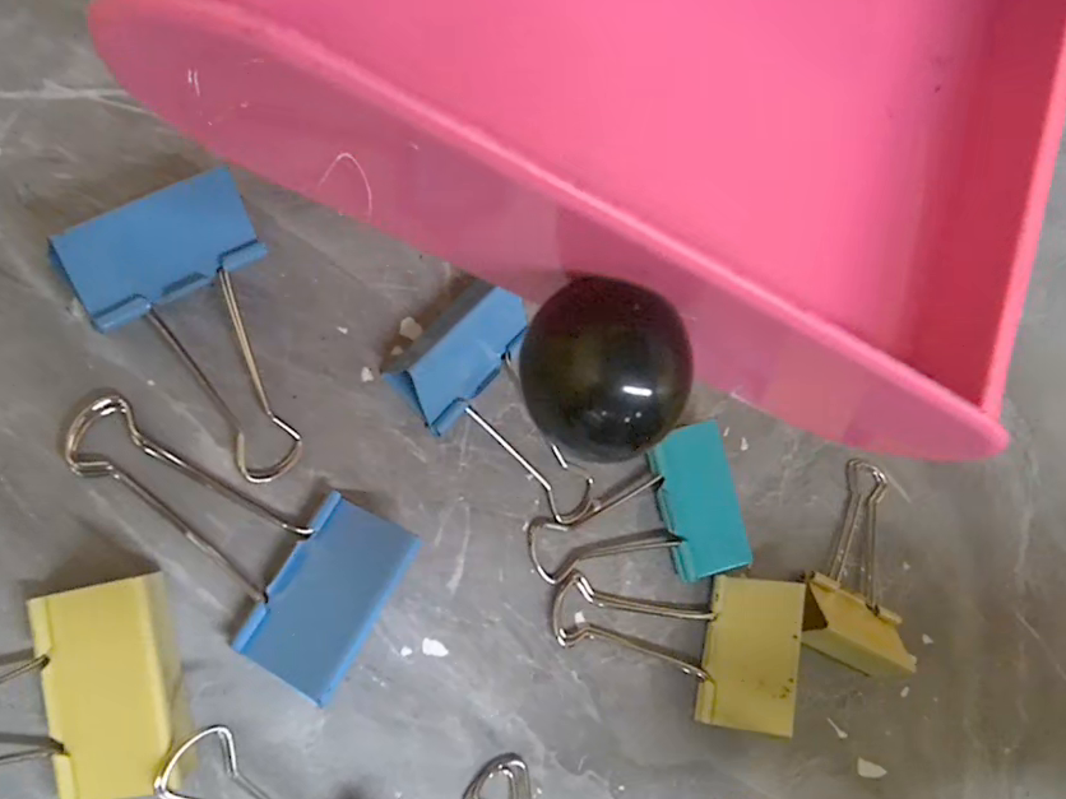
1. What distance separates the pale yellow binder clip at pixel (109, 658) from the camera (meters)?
about 0.212 m
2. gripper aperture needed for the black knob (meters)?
about 0.029 m
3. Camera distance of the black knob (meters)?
about 0.141 m
